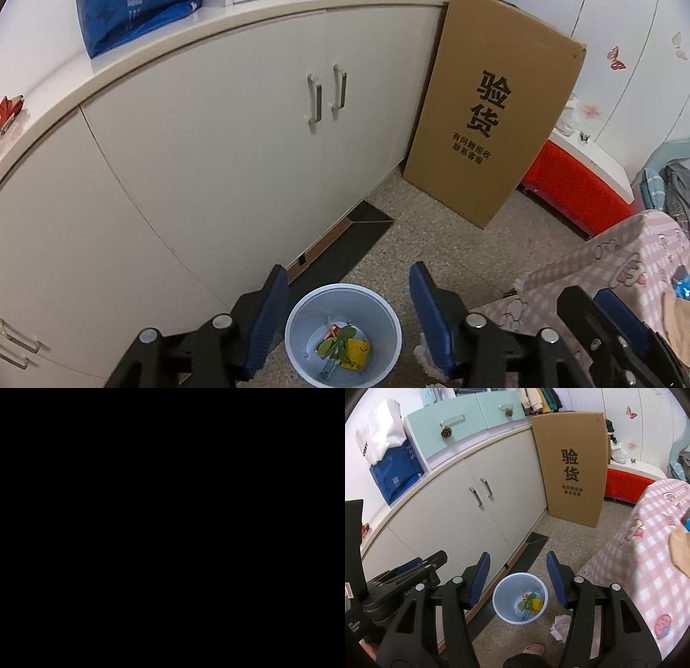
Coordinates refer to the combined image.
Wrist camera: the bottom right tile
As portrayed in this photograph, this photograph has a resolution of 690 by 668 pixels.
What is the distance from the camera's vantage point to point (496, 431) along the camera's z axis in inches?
24.59

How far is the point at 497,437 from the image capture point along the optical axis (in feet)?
1.730

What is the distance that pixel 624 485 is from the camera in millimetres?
834

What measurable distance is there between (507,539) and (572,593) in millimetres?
743

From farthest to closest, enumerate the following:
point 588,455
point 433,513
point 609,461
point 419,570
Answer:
point 609,461 > point 588,455 > point 433,513 > point 419,570

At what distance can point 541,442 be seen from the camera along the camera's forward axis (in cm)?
70.6

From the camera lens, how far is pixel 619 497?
94.6 cm

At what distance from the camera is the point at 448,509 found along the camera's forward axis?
1.473 ft

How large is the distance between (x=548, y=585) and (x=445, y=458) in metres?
0.876

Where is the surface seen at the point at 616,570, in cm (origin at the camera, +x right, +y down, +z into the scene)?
(14.2, 7.2, 14.4)

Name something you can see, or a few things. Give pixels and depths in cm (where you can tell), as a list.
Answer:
- yellow wrapper (537, 604): 61.9 cm
- pale blue bin (502, 595): 58.1 cm
- pink checked cover (647, 560)

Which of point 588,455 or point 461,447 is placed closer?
point 461,447

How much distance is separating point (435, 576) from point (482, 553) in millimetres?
571

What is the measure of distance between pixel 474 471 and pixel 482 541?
13.02 inches

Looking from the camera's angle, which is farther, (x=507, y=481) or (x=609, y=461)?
(x=609, y=461)

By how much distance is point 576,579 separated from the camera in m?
0.074

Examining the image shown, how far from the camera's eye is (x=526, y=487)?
32.25 inches

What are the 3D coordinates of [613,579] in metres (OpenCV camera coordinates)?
(0.147, 0.091, 0.151)
